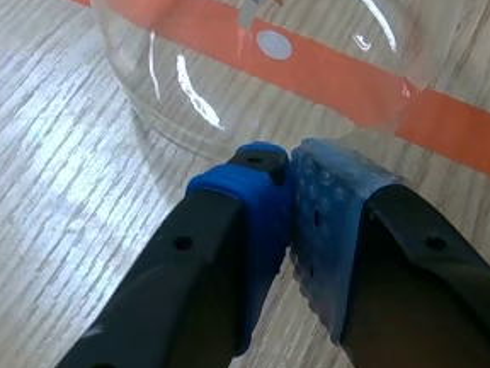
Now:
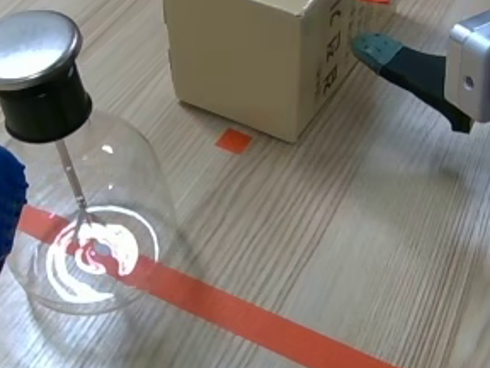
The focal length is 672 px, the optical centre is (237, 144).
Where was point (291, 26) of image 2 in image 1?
out of view
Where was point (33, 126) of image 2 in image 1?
out of view
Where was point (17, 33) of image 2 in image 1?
out of view
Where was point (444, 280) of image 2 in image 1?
out of view
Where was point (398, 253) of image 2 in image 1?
out of view
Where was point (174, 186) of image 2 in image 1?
out of view
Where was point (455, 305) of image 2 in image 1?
out of view
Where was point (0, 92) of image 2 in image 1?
out of view
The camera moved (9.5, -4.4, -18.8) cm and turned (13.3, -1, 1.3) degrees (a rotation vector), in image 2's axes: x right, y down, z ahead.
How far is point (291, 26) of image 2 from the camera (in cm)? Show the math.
Match in image 1: out of view, so can't triangulate
Depth by eye ≈ 38.2 cm
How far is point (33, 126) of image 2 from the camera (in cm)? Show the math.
Match in image 1: out of view, so can't triangulate
Depth by eye ≈ 29.2 cm
